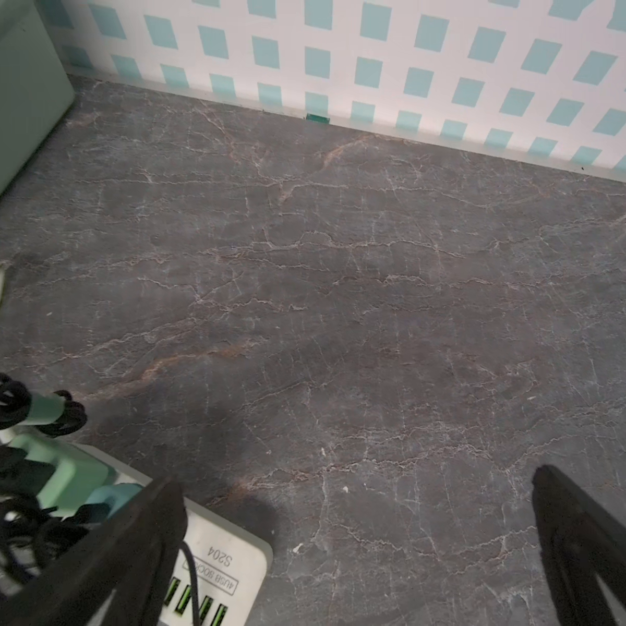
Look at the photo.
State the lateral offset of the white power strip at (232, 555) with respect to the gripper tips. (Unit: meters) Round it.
Left 0.08 meters.
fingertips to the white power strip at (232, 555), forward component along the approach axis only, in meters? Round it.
About 0.06 meters.
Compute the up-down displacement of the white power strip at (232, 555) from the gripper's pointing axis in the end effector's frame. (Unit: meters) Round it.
Down 0.14 meters.
